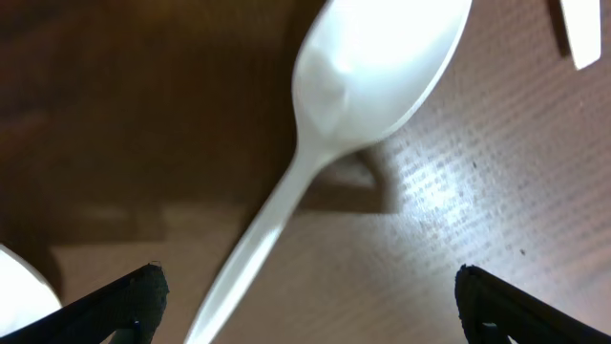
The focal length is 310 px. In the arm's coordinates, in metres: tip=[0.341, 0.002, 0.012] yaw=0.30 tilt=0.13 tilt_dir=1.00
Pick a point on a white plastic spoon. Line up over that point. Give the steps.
White plastic spoon: at (378, 47)
Where the gripper would land: (299, 239)
Error right in the picture ≈ 0.021 m
Error up in the picture ≈ 0.068 m
Picture right, in the arm's axes = (cos(yaw), sin(yaw)) = (cos(0.30), sin(0.30)) = (0.955, 0.296)
Picture up, in the arm's axes = (-sin(yaw), cos(yaw)) = (-0.296, 0.955)
Move = error right * picture right + error up * picture up = 0.021 * (0.955, 0.296) + 0.068 * (-0.296, 0.955) = (0.000, 0.071) m
New position = tip + move = (0.341, 0.002) + (0.000, 0.071) = (0.341, 0.073) m
Distance to move = sqrt(0.000^2 + 0.071^2) = 0.071 m
Lined up before moving (within 0.02 m)? 0.071 >= 0.02, so no
